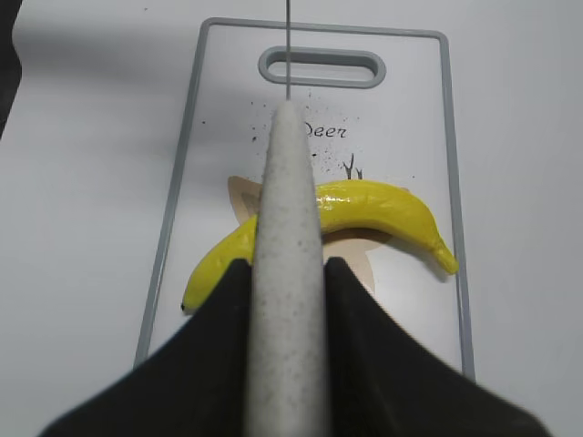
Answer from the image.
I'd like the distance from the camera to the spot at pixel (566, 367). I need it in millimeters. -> The camera is 300 millimeters from the spot at pixel (566, 367).
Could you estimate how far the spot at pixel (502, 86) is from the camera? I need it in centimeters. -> Close to 38.0 centimeters.
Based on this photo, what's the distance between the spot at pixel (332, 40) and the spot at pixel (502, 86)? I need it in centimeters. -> Just about 15.0 centimeters.
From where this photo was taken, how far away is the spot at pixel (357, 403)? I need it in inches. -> 2.8 inches.
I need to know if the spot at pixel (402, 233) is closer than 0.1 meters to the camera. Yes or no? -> no
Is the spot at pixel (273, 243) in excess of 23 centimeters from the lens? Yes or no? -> no
